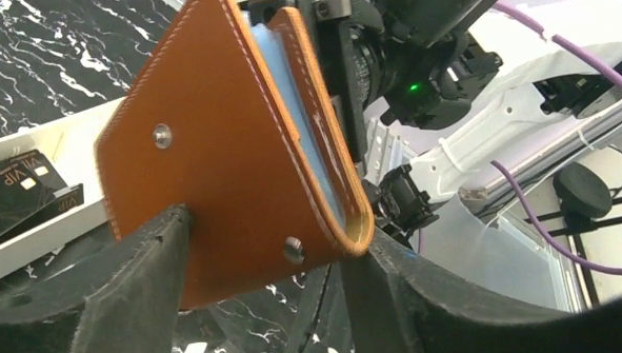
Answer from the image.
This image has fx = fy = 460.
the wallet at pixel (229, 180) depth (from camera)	12.7 cm
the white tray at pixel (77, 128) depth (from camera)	48.3 cm
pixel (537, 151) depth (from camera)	89.0 cm
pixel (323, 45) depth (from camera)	20.6 cm
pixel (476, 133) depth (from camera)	56.4 cm
